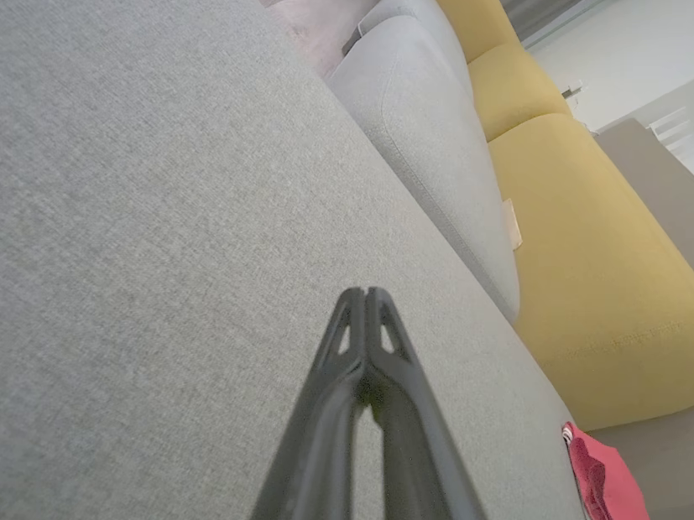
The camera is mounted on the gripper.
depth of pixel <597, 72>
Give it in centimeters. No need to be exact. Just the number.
213
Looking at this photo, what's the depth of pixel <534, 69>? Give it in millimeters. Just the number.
1929
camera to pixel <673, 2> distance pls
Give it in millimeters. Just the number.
2153
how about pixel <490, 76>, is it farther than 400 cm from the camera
No.
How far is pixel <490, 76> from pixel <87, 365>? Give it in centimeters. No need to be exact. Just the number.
240
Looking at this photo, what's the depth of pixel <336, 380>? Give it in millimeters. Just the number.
73
